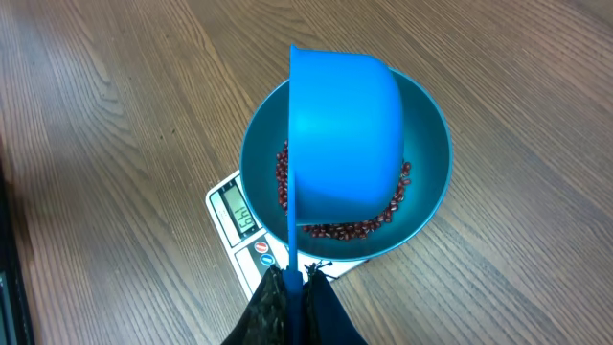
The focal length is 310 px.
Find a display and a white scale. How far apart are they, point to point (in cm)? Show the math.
Display: pixel (241, 215), depth ≈ 34.1 cm
White scale: pixel (256, 250), depth ≈ 32.5 cm
Difference across the image ≈ 3.9 cm
Depth difference = 34.1 − 32.5 = 1.6 cm
Total distance = √(difference across the image² + depth difference²) = √(3.9² + 1.6²) = 4.2 cm
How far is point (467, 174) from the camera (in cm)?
31.9
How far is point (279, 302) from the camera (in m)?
0.069
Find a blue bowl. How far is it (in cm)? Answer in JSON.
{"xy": [428, 151], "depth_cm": 26.2}
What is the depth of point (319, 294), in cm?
7.3
